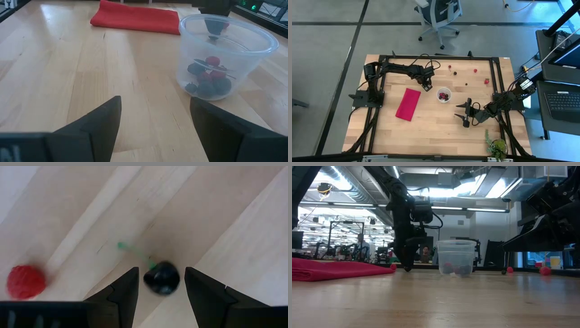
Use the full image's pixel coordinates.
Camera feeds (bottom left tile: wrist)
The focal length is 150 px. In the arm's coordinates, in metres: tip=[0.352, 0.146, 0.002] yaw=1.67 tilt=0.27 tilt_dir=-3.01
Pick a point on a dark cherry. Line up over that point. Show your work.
Dark cherry: at (162, 278)
Going straight down, the gripper lands at: (158, 274)
Offset right in the picture ≈ 0.002 m
Offset up in the picture ≈ 0.000 m
Picture right, in the arm's axes = (cos(yaw), sin(yaw)) = (cos(1.67), sin(1.67)) = (-0.099, 0.995)
Picture up, in the arm's axes = (-sin(yaw), cos(yaw)) = (-0.995, -0.099)
Move = offset right * picture right + offset up * picture up = 0.002 * (-0.099, 0.995) + 0.000 * (-0.995, -0.099) = (0.000, 0.002) m
New position = tip + move = (0.352, 0.146) + (0.000, 0.002) = (0.352, 0.148) m
Length of the move = sqrt(0.000^2 + 0.002^2) = 0.002 m
Lined up before moving (within 0.02 m)? 0.002 < 0.02, so yes
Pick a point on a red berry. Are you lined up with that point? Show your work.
Red berry: at (26, 281)
Going straight down, the gripper lands at: (158, 274)
Offset right in the picture ≈ -0.094 m
Offset up in the picture ≈ -0.004 m
Picture right, in the arm's axes = (cos(yaw), sin(yaw)) = (cos(1.67), sin(1.67)) = (-0.099, 0.995)
Picture up, in the arm's axes = (-sin(yaw), cos(yaw)) = (-0.995, -0.099)
Move = offset right * picture right + offset up * picture up = -0.094 * (-0.099, 0.995) + (-0.004) * (-0.995, -0.099) = (0.013, -0.093) m
New position = tip + move = (0.352, 0.146) + (0.013, -0.093) = (0.365, 0.053) m
Length of the move = sqrt(0.013^2 + (-0.093)^2) = 0.094 m
Lined up (within 0.02 m)? 0.094 >= 0.02, so no
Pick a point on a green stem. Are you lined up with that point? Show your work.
Green stem: at (134, 251)
Going straight down, the gripper lands at: (158, 274)
Offset right in the picture ≈ -0.017 m
Offset up in the picture ≈ 0.017 m
Picture right, in the arm's axes = (cos(yaw), sin(yaw)) = (cos(1.67), sin(1.67)) = (-0.099, 0.995)
Picture up, in the arm's axes = (-sin(yaw), cos(yaw)) = (-0.995, -0.099)
Move = offset right * picture right + offset up * picture up = -0.017 * (-0.099, 0.995) + 0.017 * (-0.995, -0.099) = (-0.015, -0.019) m
New position = tip + move = (0.352, 0.146) + (-0.015, -0.019) = (0.337, 0.127) m
Length of the move = sqrt((-0.015)^2 + (-0.019)^2) = 0.024 m
Lined up (within 0.02 m)? 0.024 >= 0.02, so no
